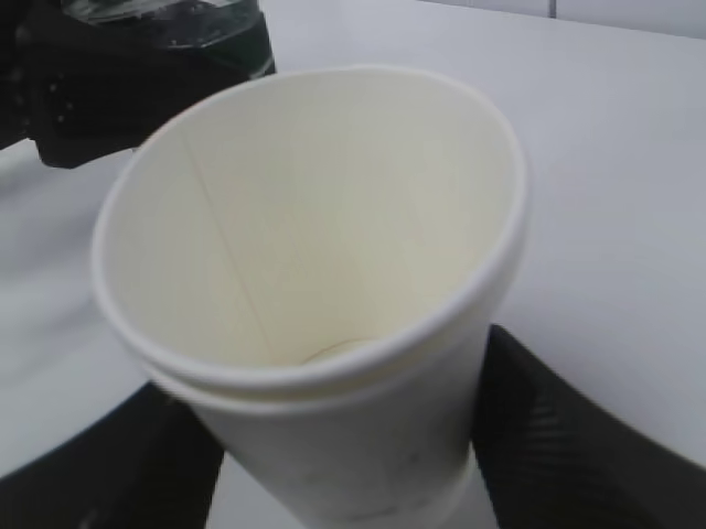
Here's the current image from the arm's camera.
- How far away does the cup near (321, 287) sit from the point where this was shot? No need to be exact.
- 15 cm
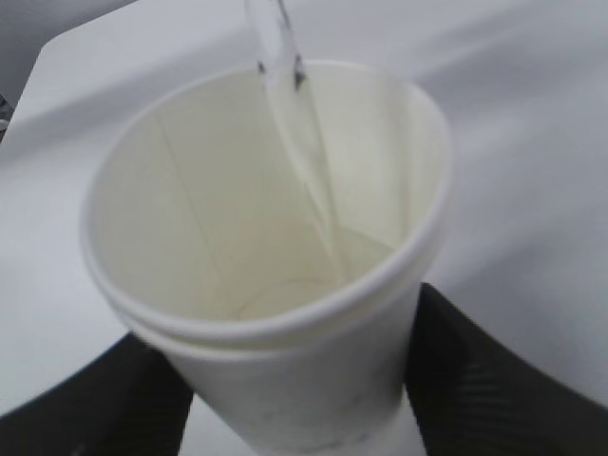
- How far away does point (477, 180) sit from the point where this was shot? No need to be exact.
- 23 cm
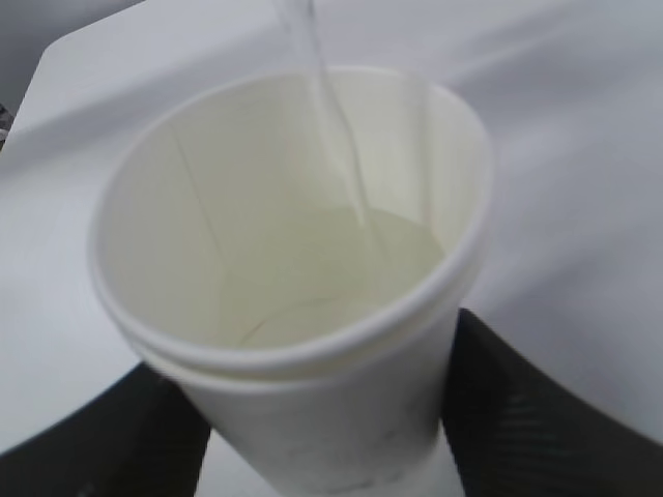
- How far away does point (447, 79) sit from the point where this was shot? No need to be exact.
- 31 cm
